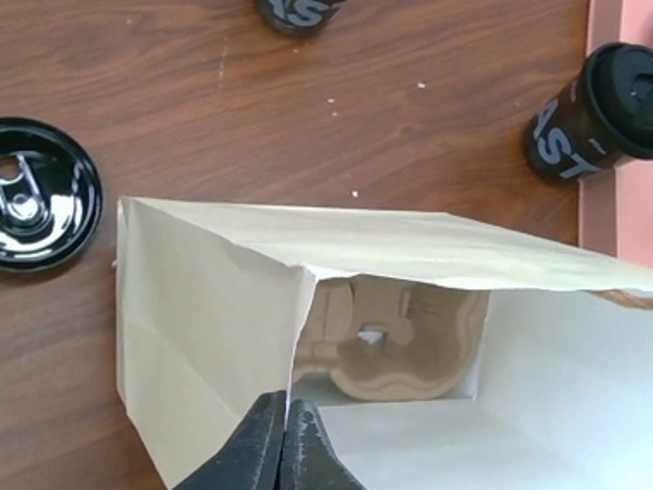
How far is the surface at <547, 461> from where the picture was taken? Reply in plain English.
About 0.309m.

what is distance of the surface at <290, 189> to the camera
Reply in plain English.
Looks like 0.468m.

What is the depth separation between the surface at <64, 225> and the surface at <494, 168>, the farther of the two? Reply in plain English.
Roughly 0.155m.

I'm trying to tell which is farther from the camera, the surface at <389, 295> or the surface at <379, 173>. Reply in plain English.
The surface at <379, 173> sits farther back.

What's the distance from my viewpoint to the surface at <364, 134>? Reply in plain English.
The surface at <364, 134> sits about 0.505m away.

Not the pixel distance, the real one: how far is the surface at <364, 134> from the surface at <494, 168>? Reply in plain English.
I'd say 0.115m.

